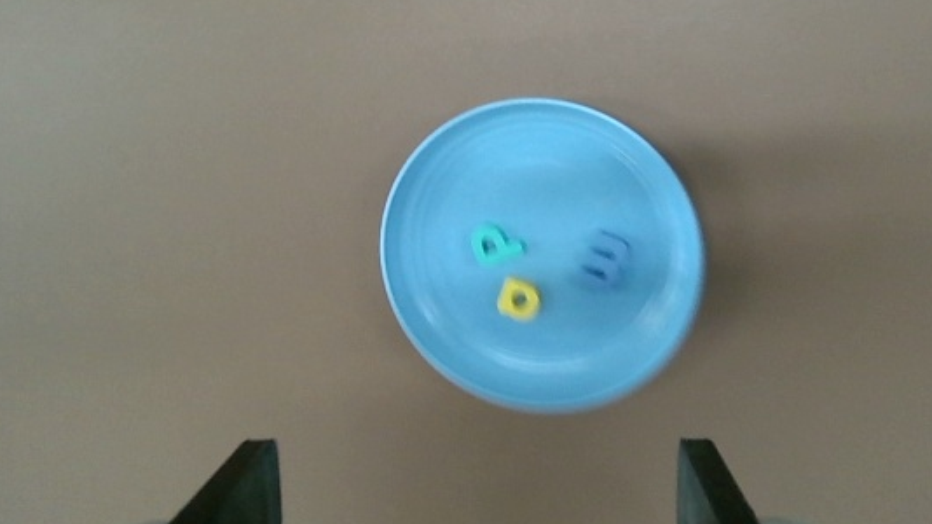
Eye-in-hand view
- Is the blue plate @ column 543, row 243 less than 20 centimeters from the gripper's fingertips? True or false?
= false
